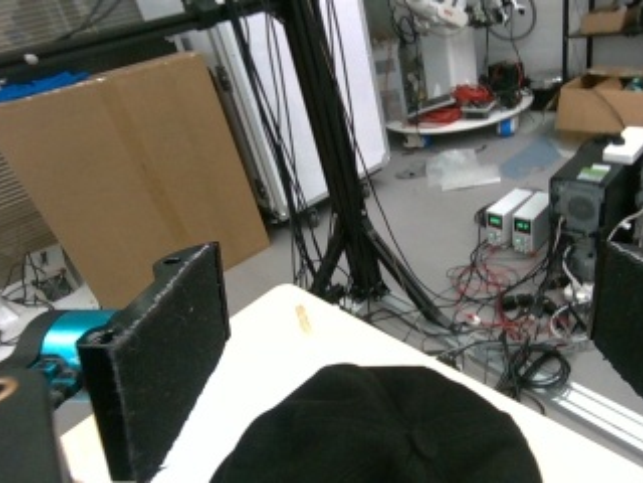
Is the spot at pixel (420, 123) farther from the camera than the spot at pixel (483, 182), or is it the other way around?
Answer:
Comparing the spot at pixel (483, 182) and the spot at pixel (420, 123), the more distant object is the spot at pixel (420, 123).
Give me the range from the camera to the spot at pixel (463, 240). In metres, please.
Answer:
By my estimate, the spot at pixel (463, 240) is 1.76m from the camera.
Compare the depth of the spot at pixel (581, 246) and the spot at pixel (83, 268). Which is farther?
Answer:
Of the spot at pixel (581, 246) and the spot at pixel (83, 268), the one sitting further away is the spot at pixel (83, 268).
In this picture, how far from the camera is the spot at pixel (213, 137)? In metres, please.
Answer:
The estimated depth of the spot at pixel (213, 137) from the camera is 1.78m.
